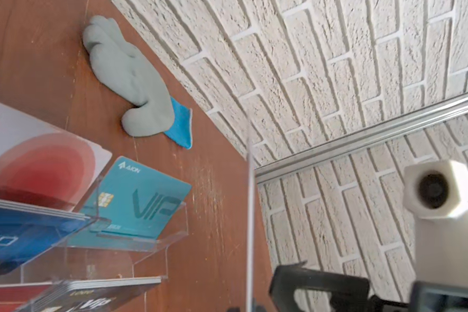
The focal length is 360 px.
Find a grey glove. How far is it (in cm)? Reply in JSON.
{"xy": [127, 86], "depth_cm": 43.0}
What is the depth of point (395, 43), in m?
0.68
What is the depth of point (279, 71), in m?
0.68
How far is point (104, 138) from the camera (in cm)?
38.0
